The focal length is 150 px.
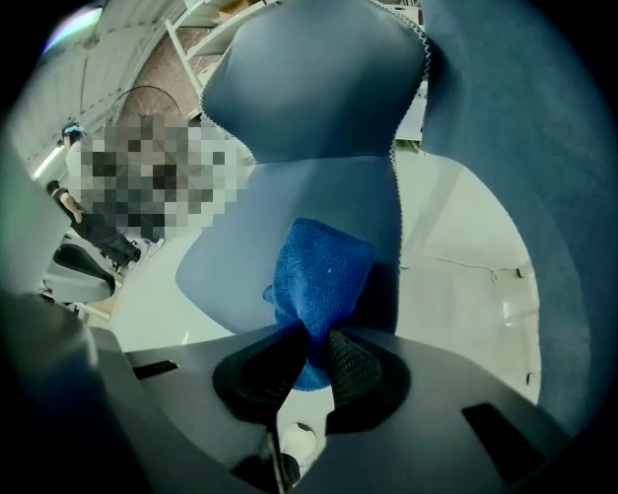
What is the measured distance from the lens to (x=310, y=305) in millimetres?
105

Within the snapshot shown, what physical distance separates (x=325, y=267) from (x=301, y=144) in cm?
33.4

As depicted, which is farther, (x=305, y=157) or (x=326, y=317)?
(x=305, y=157)

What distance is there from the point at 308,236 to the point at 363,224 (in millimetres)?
119

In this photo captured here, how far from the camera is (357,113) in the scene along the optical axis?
0.223m

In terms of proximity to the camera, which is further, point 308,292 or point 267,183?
point 267,183

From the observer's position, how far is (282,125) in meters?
0.286

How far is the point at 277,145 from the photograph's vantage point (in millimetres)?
334

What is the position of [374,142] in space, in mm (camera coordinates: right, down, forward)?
(135, -220, 260)

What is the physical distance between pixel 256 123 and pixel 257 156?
0.319ft

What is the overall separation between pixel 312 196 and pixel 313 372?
256 mm

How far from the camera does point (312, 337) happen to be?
10.1 cm

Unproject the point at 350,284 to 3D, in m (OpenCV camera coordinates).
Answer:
(0.030, 0.028, 0.105)

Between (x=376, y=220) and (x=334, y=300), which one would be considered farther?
(x=376, y=220)

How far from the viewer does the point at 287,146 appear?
329 millimetres

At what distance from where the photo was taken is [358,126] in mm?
244

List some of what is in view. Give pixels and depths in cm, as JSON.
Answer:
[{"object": "cloth", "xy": [321, 264], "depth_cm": 11.1}, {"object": "seat", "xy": [292, 197], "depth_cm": 28.2}]

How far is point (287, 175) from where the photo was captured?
1.081ft
